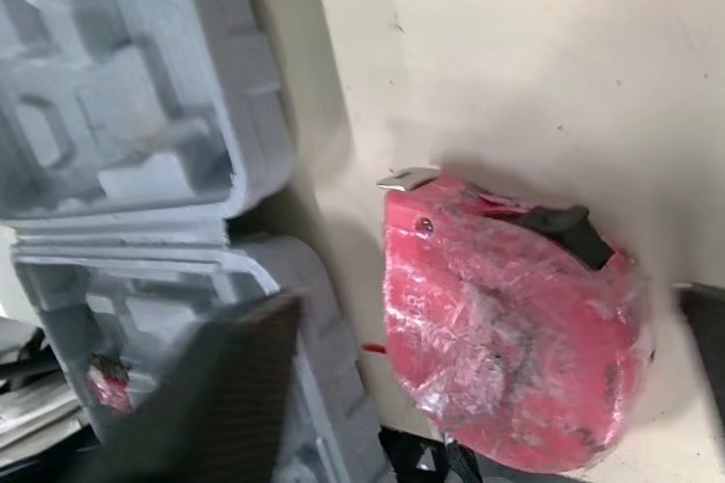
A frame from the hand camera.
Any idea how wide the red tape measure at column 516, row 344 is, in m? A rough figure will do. 0.05
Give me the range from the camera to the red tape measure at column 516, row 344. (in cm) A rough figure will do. 10
